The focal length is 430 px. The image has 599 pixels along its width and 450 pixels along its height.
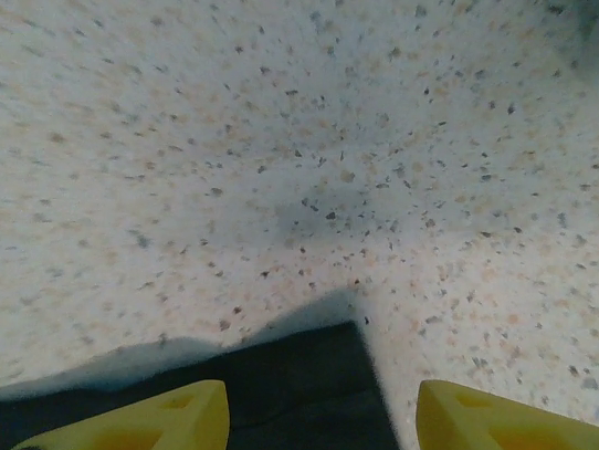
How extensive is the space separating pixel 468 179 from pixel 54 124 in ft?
0.426

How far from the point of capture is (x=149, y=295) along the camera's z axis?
138 millimetres

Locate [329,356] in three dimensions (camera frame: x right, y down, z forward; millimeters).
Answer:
(10, 41, 133)

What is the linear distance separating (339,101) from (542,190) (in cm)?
6.8

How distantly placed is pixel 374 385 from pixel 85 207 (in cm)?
10.7

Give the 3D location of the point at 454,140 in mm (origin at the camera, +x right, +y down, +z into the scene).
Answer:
(48, -26, 132)

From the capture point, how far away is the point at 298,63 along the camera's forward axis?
0.439 ft

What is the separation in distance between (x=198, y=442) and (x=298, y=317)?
0.066m

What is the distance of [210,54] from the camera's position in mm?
135

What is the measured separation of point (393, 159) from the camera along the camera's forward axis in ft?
0.436

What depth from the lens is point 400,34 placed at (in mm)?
132

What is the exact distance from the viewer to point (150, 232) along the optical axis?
13.7 centimetres

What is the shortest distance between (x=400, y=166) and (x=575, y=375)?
0.285ft

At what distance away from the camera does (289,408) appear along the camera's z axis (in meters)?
0.135

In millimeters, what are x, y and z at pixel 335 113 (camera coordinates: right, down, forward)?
(11, -34, 134)

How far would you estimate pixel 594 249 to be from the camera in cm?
13.0

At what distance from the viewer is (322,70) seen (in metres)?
0.133

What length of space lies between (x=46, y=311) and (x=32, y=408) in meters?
0.032

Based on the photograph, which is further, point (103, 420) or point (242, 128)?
point (242, 128)

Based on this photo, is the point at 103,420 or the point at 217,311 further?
the point at 217,311

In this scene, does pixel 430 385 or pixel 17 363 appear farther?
pixel 17 363
